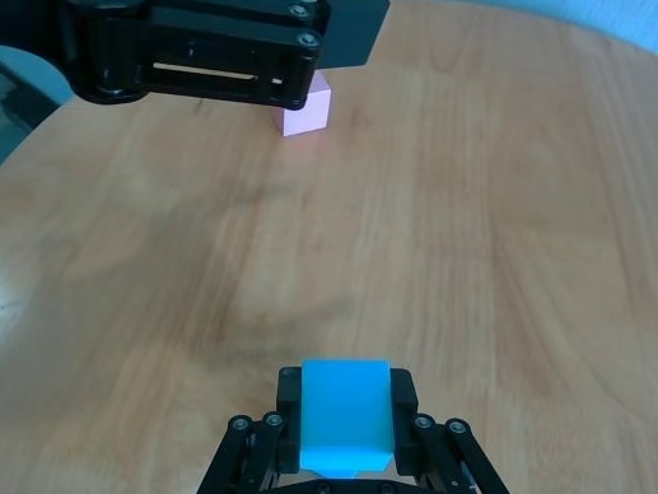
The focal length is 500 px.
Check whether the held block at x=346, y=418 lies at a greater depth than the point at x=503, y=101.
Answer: No
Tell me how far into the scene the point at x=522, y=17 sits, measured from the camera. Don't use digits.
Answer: Forty-four centimetres
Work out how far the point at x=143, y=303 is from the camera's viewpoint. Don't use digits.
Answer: Twenty-four centimetres
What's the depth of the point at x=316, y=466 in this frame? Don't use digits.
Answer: Fifteen centimetres
